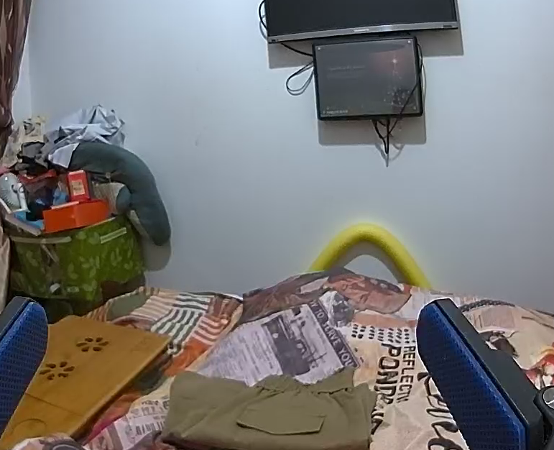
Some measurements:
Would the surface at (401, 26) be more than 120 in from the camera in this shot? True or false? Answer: False
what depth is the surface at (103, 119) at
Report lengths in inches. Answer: 74.2 in
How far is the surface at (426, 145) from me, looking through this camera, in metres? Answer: 1.617 m
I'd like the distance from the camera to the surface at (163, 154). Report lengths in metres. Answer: 1.929 m
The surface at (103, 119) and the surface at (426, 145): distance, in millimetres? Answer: 1409 mm
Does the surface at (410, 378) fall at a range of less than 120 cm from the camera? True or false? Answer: True
